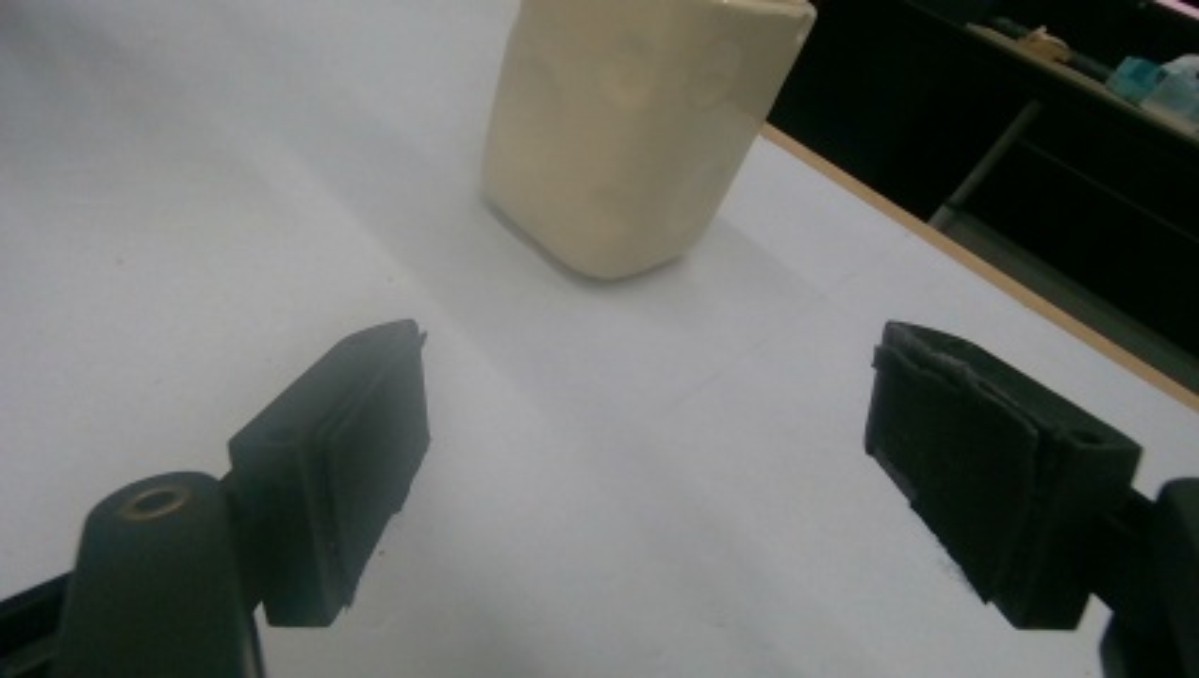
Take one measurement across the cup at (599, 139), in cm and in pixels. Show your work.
True size: about 10.0 cm
Endpoints: (487, 139), (753, 139)
Size in the image = 753 - 487 = 266 px
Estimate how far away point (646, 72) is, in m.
0.182
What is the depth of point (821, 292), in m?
0.299
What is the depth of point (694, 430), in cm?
20.1
